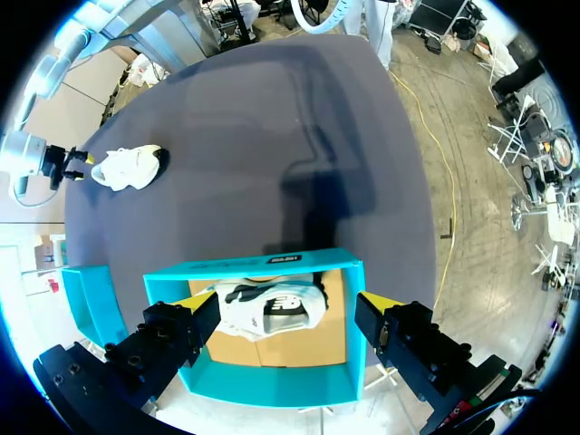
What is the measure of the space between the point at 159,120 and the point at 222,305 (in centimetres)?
55.1

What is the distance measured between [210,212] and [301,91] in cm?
35.9

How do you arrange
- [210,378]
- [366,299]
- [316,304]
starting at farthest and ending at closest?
1. [210,378]
2. [316,304]
3. [366,299]

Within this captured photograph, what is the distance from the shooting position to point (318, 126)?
0.383 metres

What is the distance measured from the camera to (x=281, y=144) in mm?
390

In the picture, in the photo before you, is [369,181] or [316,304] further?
[369,181]

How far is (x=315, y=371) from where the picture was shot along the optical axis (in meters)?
0.349

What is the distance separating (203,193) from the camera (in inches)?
16.00

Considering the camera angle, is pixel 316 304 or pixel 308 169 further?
pixel 308 169

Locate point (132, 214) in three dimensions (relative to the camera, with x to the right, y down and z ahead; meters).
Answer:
(-0.466, -0.023, 0.434)

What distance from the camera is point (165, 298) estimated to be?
0.309 meters

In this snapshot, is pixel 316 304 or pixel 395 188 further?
pixel 395 188

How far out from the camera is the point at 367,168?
0.371m

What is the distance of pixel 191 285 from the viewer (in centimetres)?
40.2

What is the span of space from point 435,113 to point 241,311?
1.843 metres

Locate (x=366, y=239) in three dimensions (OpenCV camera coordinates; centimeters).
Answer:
(15.9, 3.6, 36.9)

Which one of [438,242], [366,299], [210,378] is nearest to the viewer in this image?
[366,299]

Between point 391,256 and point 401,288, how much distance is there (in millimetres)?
84

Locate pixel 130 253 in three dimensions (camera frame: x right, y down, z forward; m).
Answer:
(-0.481, 0.096, 0.433)

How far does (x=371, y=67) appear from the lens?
0.370 meters

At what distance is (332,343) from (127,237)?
2.114 feet

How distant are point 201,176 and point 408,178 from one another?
47.3 centimetres

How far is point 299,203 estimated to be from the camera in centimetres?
38.4
